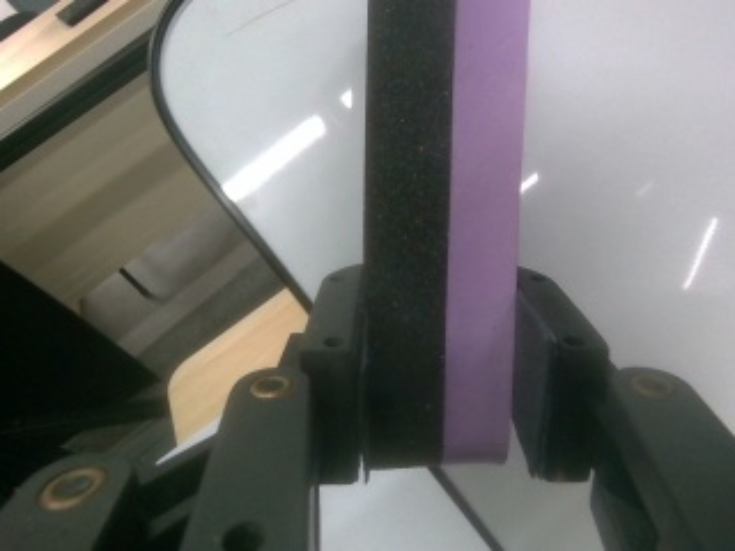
From the lens, the whiteboard near <678, 173> is about 15.5 cm away.
Between the eraser near <446, 230> and pixel <308, 196>, the one that lies farther from the camera is pixel <308, 196>.
Checking pixel <274, 136> against pixel <400, 168>, the one with less depth is pixel <400, 168>.
Straight-line distance, the whiteboard near <678, 173> to the eraser near <446, 230>: 12.1 cm.
The distance between the camera and pixel <405, 171> comes out to 7.4 cm.
Measured in 3D, the distance from pixel <405, 171> to pixel <203, 336> is 156.6 cm.
The direct distance between pixel <159, 193> and pixel <582, 430> works out to 139.8 cm.
Measured point to point, pixel <400, 168> and pixel <308, 196> are 7.7 cm apart.
